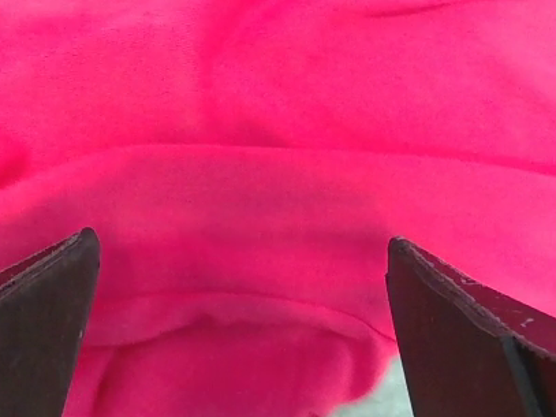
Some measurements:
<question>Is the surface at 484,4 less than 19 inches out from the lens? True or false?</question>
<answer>True.</answer>
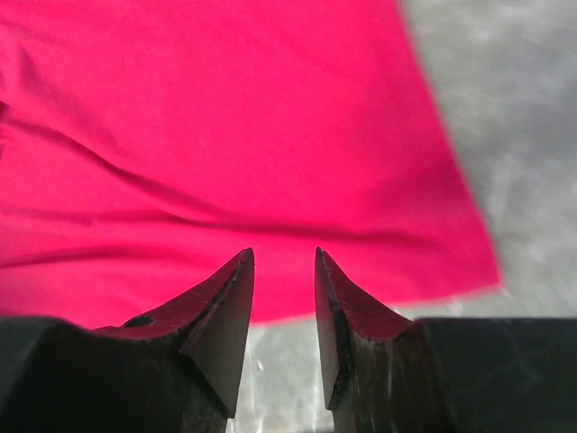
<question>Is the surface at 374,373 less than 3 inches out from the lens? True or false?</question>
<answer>True.</answer>
